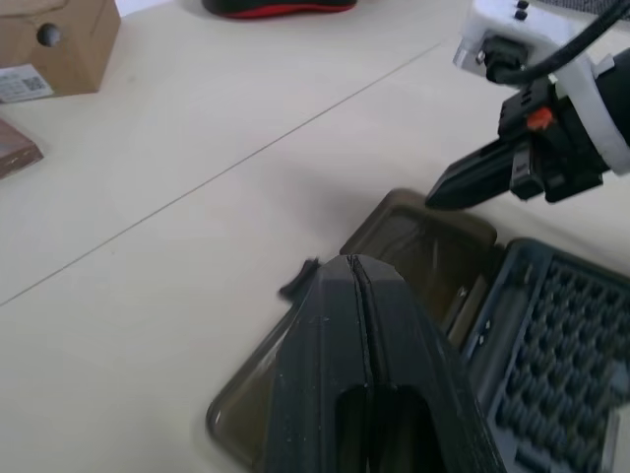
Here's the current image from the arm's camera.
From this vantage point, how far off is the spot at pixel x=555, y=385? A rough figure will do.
184 mm
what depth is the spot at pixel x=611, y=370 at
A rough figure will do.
189 mm
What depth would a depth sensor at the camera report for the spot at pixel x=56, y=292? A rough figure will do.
241 mm
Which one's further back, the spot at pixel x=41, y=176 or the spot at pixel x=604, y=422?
the spot at pixel x=41, y=176
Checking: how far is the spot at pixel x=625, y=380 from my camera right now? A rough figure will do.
186 mm
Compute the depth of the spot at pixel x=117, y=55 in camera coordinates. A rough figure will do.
475 mm
